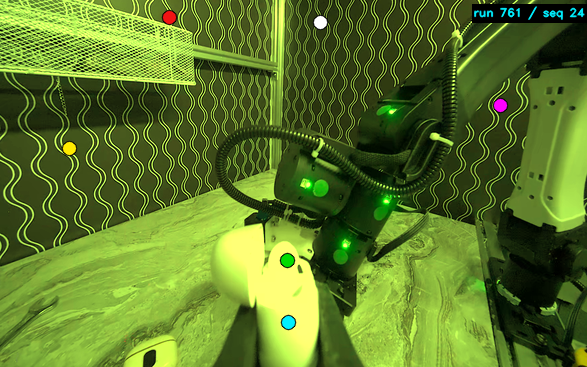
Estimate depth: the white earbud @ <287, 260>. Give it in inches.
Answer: 3.4 inches.
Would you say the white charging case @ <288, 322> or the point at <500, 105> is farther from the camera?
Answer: The point at <500, 105>.
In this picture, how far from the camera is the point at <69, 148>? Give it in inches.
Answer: 18.4 inches.
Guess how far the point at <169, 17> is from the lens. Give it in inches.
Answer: 22.2 inches.
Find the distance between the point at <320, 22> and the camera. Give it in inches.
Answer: 30.0 inches.
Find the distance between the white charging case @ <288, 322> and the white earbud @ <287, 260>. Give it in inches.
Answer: 0.9 inches.
